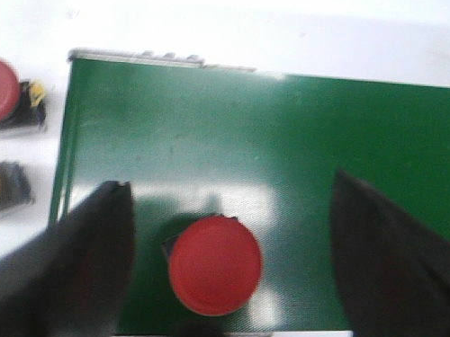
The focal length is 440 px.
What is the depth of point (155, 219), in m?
0.250
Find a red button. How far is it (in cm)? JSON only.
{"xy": [216, 265], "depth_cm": 17.3}
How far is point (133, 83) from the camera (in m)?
0.261
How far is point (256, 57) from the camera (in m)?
0.350
